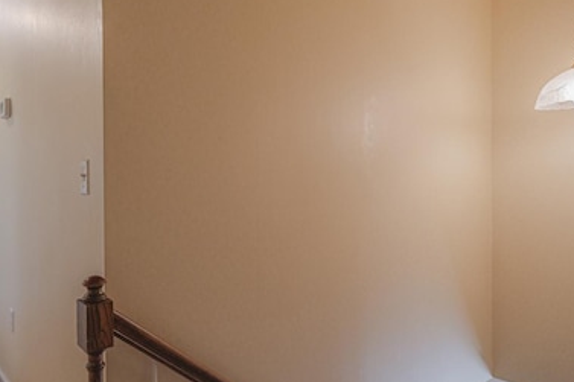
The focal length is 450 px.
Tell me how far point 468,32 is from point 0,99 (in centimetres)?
294

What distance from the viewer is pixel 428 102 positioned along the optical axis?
2.82 m

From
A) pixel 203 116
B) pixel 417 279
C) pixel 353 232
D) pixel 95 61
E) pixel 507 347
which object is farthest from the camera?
pixel 507 347

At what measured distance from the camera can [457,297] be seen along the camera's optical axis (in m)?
3.10

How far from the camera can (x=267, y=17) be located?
1.86m

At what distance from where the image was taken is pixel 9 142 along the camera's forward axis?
213 centimetres

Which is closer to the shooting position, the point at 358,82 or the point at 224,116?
the point at 224,116

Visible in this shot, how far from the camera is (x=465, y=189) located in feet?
10.3

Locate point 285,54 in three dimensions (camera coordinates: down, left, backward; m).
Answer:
(-0.59, 0.02, -1.94)

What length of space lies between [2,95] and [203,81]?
1362mm

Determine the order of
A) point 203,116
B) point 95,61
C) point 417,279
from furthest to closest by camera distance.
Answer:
point 417,279, point 203,116, point 95,61

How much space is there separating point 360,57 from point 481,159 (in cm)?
144

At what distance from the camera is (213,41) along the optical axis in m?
1.66

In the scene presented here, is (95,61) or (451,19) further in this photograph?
(451,19)

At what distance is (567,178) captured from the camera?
10.3 feet

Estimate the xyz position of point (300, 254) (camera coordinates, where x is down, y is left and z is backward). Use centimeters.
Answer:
(28, -5, -204)

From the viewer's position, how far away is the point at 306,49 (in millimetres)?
2042

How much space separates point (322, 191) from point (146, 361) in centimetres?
108

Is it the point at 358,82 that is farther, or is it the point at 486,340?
the point at 486,340

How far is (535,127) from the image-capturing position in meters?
3.23

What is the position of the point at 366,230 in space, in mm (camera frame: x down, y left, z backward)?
(201, -387, -2398)

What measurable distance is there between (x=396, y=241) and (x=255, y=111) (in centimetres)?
121

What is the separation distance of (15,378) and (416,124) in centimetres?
258
